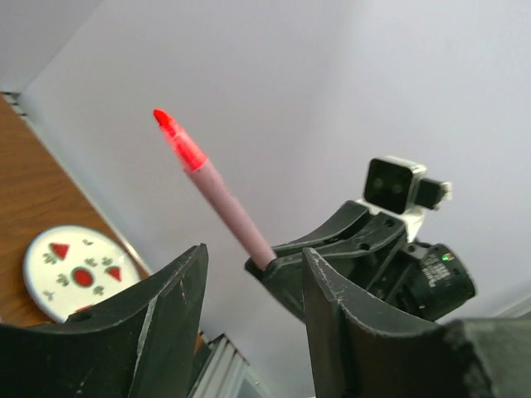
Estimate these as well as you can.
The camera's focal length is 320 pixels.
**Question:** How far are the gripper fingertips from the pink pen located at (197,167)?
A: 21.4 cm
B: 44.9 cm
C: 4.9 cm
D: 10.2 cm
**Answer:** C

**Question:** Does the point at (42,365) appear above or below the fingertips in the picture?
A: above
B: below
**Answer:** B

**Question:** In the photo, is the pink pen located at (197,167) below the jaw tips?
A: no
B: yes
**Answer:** A

